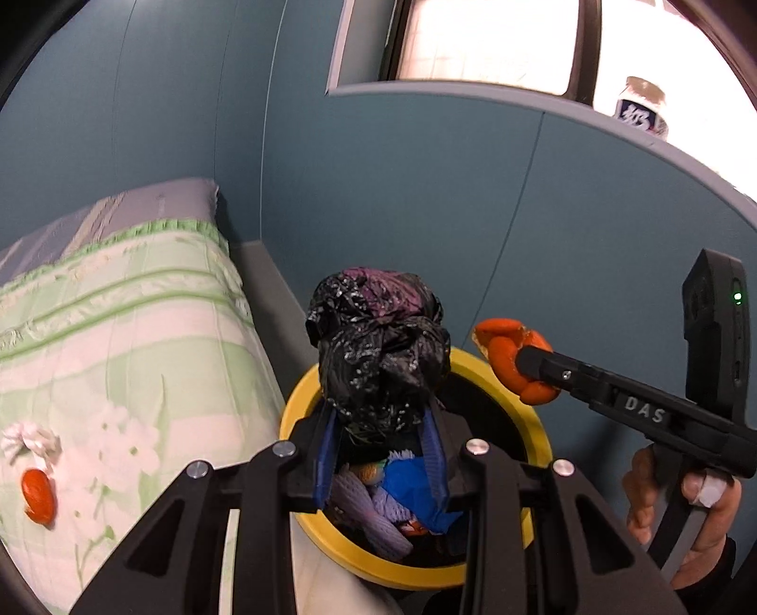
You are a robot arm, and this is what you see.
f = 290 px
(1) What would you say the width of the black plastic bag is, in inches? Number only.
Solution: 2.0
